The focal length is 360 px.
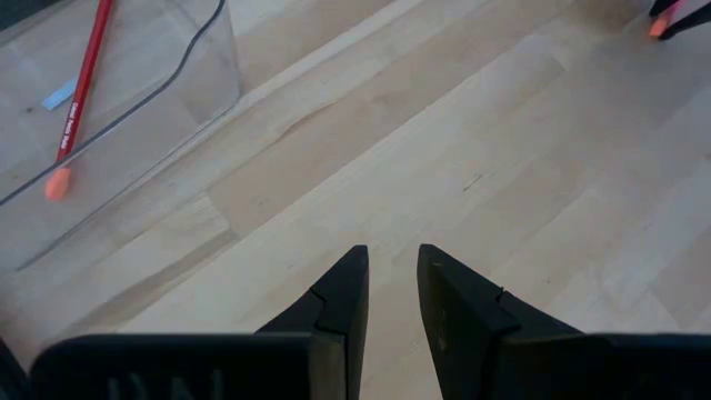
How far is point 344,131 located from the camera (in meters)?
0.295

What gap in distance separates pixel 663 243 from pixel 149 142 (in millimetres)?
439

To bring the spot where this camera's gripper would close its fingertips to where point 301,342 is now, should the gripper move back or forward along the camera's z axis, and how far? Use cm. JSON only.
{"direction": "back", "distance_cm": 7.4}

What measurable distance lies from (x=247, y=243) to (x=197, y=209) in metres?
0.046

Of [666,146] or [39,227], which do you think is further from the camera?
[666,146]

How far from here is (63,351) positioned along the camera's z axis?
0.035m

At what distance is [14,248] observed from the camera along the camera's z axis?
0.253m

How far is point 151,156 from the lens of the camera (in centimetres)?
27.4

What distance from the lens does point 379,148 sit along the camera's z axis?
29.6 cm

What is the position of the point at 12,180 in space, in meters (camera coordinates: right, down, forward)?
(-0.252, -0.017, 0.260)

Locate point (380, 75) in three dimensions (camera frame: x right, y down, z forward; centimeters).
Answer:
(1.9, -10.9, 30.6)

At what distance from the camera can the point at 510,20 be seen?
0.329m

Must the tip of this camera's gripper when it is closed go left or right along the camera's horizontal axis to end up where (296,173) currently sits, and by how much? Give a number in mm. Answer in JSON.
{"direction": "left", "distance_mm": 60}

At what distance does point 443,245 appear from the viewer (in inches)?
11.42

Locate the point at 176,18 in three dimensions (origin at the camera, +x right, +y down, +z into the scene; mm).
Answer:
(-150, -152, 293)

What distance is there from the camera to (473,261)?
29.1 centimetres

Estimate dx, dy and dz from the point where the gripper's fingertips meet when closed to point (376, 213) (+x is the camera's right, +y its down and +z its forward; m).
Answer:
(0.004, -0.011, 0.178)

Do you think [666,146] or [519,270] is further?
[666,146]

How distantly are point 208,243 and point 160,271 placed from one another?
3.9 cm

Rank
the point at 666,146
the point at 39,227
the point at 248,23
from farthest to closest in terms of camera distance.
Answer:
the point at 666,146, the point at 248,23, the point at 39,227

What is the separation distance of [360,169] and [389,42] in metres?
0.117

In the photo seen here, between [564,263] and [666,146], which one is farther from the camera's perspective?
[666,146]

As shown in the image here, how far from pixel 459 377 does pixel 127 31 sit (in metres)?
0.345

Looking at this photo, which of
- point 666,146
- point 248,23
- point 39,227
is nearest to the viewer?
point 39,227

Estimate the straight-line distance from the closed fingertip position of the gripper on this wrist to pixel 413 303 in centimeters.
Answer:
18.4

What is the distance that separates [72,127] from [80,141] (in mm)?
11

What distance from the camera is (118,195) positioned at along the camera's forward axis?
26.7 cm
